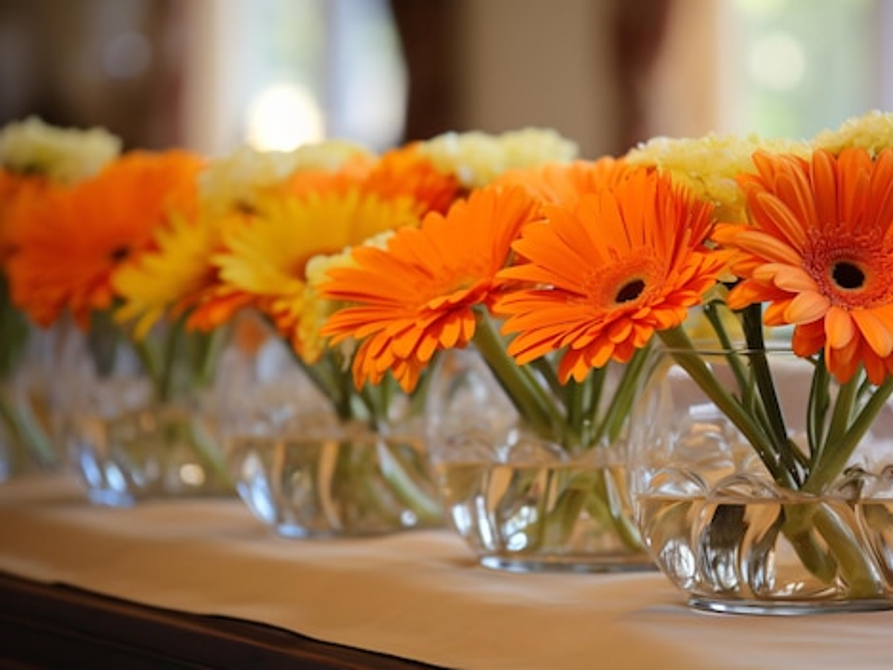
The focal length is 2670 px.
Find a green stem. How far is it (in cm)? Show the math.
Location: (727, 403)
Edges: (666, 331), (796, 489)
Size in the image = √((796 - 666)² + (489 - 331)²) = 205 px
Real size ≈ 8.1 cm
Distance from the camera = focal length · real size / size in the image = 2670 · 8.1 / 205 = 105.5 cm
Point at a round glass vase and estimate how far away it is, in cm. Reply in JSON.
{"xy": [809, 527], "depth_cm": 102.9}
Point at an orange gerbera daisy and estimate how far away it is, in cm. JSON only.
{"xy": [859, 262], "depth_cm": 99.9}
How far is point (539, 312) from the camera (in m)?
1.025
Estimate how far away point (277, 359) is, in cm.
137.5
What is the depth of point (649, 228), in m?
1.034
